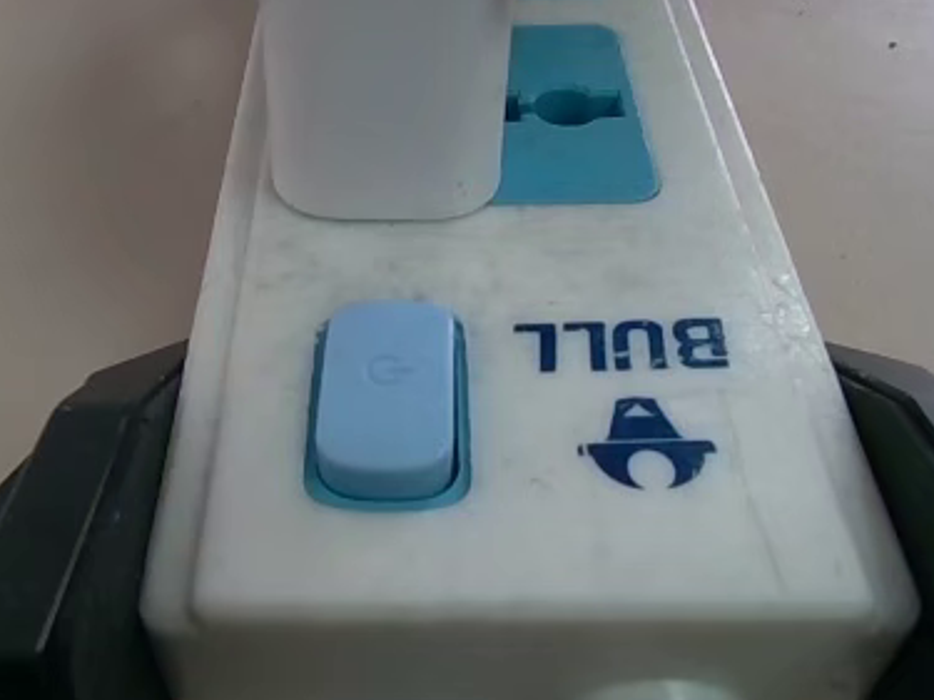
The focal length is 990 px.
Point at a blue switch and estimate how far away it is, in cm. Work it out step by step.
Position in the image: (384, 404)
Edge pixels: (312, 402), (462, 402)
Span in pixels = 462 - 312 = 150 px
True span: about 1.2 cm
Depth = focal length * true span / span in pixels = 990 * 1.2 / 150 = 7.9 cm
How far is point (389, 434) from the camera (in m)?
0.08
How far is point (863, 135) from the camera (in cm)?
16.0
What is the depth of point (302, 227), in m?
0.10
